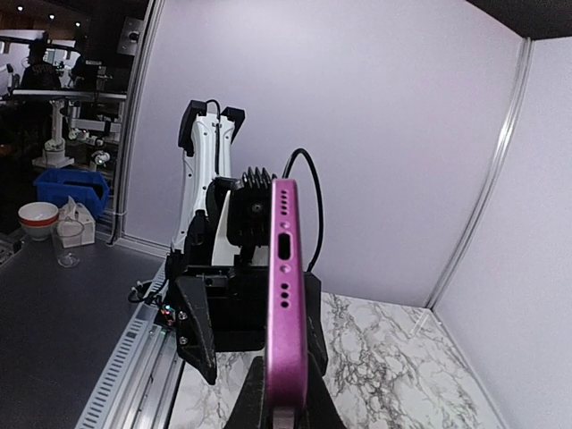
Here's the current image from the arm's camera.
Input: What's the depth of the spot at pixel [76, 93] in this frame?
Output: 687 mm
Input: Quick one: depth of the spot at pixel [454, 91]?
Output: 727 mm
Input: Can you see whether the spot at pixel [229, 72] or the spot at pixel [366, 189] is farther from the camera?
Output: the spot at pixel [366, 189]
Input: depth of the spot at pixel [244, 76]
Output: 701 mm
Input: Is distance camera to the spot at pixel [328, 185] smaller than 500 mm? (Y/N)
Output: N
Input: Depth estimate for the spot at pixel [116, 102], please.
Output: 801 mm
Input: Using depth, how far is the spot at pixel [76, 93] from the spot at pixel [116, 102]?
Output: 136 mm
